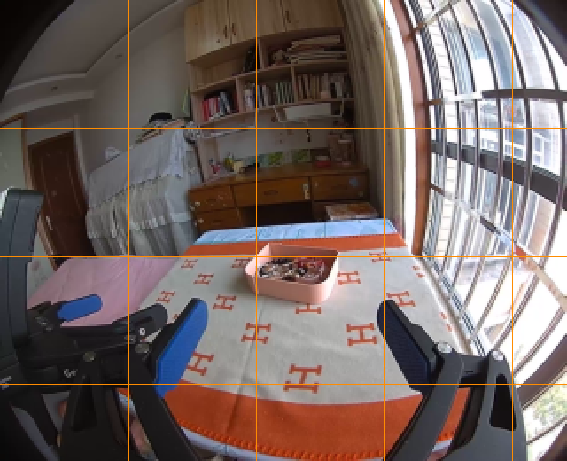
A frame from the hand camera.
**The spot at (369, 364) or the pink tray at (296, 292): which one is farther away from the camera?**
The pink tray at (296, 292).

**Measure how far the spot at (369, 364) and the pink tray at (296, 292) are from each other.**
18 cm.

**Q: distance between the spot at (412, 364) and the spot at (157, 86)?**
237 cm.

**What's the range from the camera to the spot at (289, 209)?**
139 cm.

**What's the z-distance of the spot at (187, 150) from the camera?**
139 cm.

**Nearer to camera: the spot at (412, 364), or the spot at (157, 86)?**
The spot at (412, 364).

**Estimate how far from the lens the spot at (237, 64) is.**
128 cm.

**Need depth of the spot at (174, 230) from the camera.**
141 cm.

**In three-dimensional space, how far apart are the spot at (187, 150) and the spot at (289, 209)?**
91 cm.

